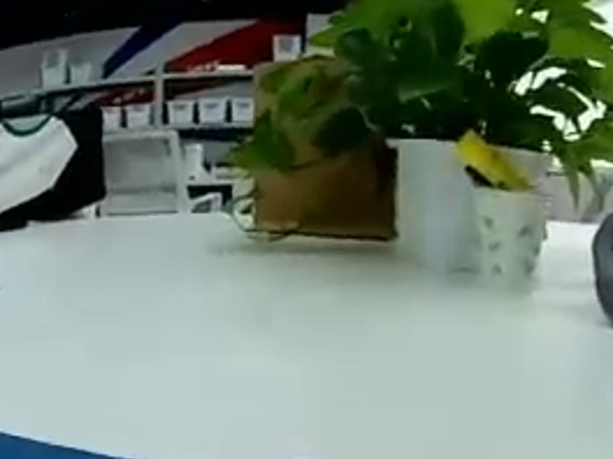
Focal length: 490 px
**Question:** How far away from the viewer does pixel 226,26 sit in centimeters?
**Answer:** About 503.4 cm

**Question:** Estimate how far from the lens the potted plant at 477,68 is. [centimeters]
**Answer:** About 41.5 cm

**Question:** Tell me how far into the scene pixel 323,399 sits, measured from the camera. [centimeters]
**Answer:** About 20.3 cm

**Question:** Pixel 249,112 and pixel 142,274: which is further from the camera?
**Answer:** Pixel 249,112

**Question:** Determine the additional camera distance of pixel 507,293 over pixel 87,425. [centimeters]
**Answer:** About 22.1 cm

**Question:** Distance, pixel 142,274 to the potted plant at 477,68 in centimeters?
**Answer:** About 36.1 cm

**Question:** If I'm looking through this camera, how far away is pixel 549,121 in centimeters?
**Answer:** About 41.8 cm

